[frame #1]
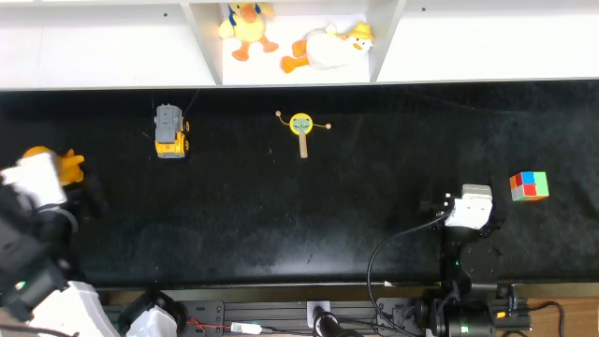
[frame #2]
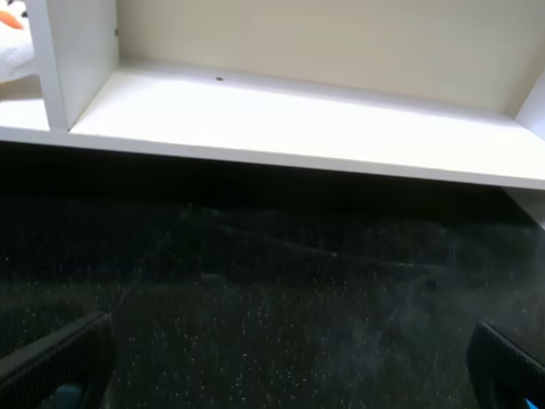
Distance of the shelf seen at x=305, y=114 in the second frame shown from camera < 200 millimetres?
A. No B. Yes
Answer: A.
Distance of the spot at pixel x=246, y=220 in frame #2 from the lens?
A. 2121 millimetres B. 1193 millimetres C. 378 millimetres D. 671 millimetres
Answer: C.
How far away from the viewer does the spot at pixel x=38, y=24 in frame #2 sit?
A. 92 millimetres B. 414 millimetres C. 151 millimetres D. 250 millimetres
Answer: D.
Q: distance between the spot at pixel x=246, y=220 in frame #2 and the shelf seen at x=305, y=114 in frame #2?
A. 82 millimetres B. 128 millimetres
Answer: B.
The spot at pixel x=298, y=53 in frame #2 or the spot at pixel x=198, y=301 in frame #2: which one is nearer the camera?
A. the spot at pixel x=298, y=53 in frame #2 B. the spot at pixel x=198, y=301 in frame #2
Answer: B.
